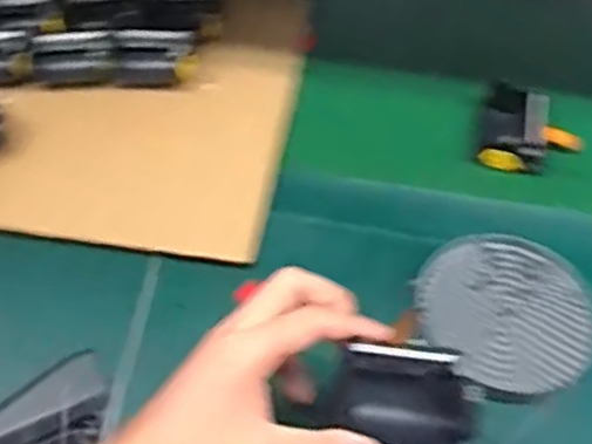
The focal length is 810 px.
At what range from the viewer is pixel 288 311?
0.45 meters

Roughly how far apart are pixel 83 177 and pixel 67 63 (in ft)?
0.37

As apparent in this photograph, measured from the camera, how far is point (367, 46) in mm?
937

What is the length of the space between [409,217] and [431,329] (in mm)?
97

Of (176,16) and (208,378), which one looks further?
(176,16)

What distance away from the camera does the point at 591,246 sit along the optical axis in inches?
23.28

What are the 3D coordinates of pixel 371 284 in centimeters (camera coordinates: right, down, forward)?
(5.3, 4.3, 58.3)

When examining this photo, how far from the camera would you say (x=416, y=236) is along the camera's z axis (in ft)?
2.00

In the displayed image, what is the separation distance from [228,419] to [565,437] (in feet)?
0.77

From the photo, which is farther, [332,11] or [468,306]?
[332,11]

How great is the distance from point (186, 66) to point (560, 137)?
0.32 meters

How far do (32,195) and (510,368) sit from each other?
1.277ft

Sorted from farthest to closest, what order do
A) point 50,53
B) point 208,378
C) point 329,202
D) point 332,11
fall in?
point 332,11 > point 50,53 > point 329,202 > point 208,378

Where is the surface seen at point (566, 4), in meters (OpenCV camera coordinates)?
(0.311, -0.251, 0.918)

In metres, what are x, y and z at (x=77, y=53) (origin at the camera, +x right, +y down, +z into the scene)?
(-0.194, -0.150, 0.702)

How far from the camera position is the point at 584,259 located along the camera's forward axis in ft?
1.95

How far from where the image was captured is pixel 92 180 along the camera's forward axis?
669mm

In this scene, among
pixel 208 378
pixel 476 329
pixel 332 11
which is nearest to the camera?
pixel 208 378

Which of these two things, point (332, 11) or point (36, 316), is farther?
point (332, 11)

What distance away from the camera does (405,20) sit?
0.93 m

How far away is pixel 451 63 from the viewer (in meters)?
0.97

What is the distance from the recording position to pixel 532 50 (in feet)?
3.14

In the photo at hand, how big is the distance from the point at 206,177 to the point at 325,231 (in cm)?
12.4
